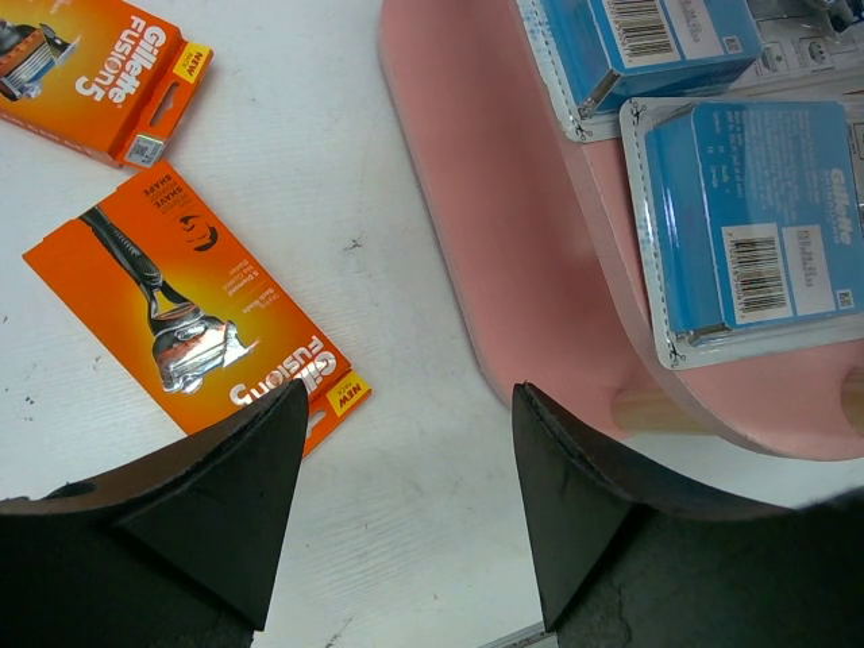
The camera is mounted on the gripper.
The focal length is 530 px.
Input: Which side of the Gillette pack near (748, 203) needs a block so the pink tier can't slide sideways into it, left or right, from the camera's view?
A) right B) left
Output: B
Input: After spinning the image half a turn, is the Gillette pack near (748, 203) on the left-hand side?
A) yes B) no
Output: A
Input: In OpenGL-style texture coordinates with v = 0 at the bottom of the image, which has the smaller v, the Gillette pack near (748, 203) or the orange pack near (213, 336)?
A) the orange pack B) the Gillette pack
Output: A
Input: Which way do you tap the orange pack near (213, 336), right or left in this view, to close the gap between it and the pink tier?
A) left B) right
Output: B
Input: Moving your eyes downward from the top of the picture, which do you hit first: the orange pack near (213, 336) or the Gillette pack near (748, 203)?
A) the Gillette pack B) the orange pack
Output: A
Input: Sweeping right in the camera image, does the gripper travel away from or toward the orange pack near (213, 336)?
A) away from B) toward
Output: A
